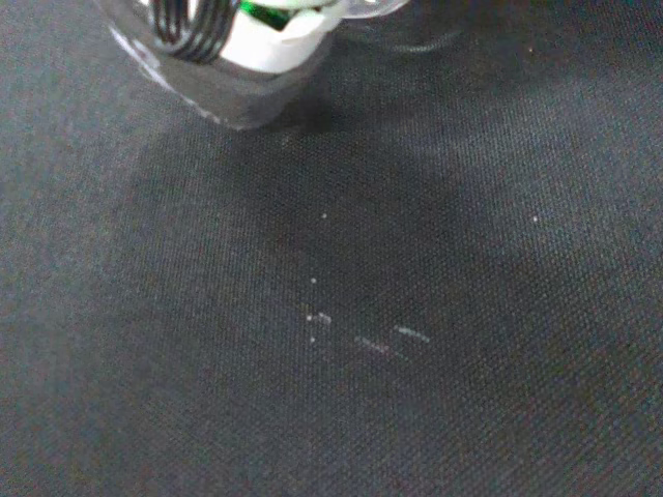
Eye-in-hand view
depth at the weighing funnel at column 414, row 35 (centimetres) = 13.5
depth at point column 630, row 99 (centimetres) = 11.5
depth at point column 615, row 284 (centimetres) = 9.8
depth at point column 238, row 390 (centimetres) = 10.2
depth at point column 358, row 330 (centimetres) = 10.3
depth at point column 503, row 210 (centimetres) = 10.9
